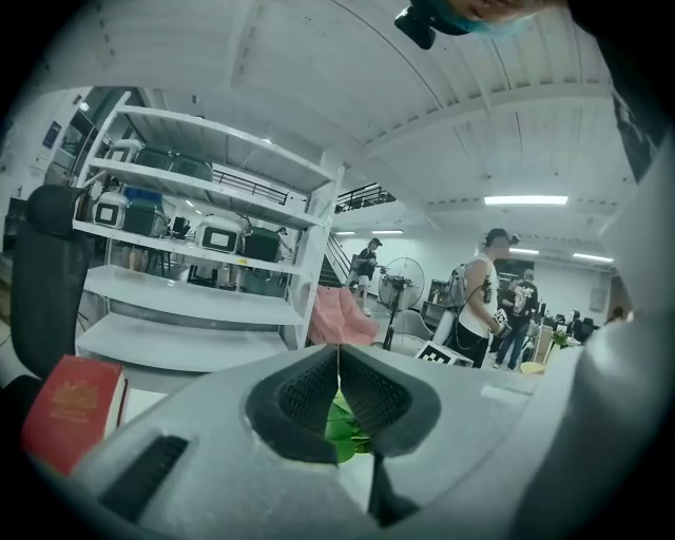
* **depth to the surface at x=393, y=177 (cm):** 252.4
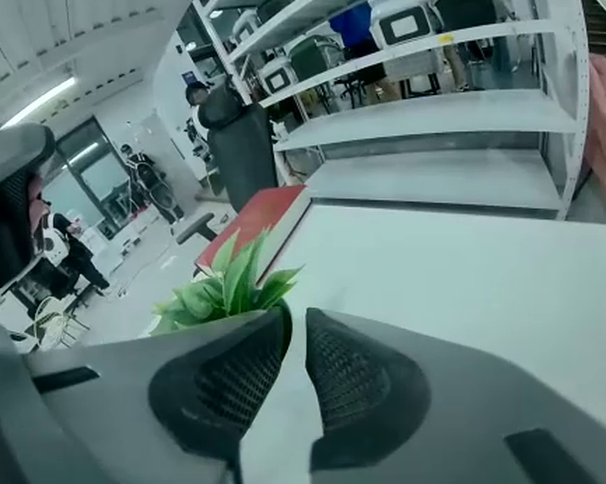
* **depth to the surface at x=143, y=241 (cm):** 328.3
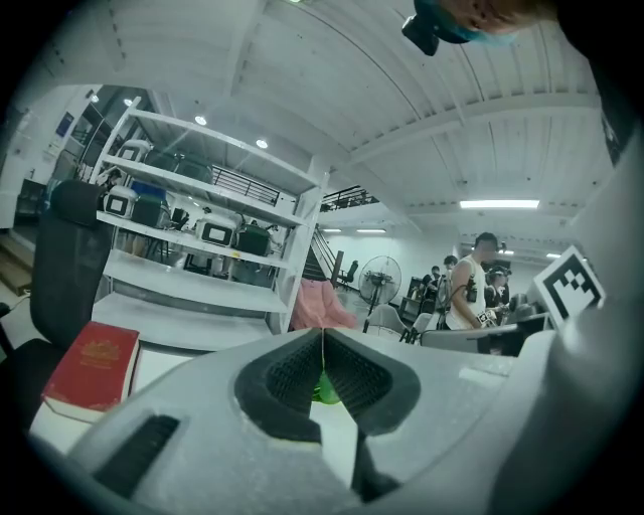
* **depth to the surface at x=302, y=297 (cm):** 168.7
